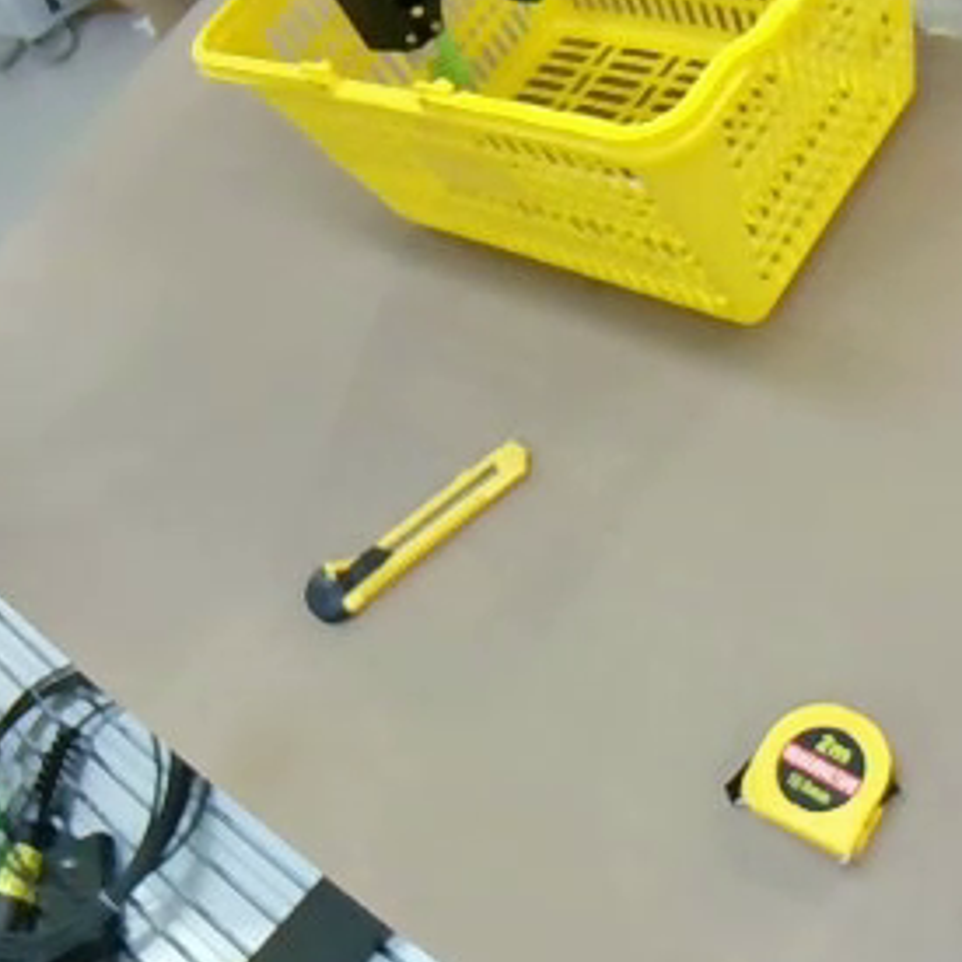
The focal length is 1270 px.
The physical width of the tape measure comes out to 5.9 centimetres.
